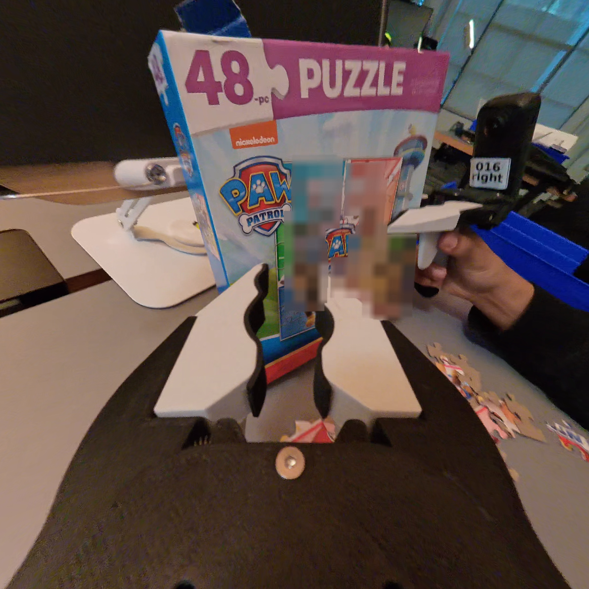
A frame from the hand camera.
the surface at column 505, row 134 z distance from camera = 23.3 cm
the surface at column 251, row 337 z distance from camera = 8.5 cm
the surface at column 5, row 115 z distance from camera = 10.6 cm
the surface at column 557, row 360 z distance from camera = 30.2 cm
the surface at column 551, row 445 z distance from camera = 26.8 cm
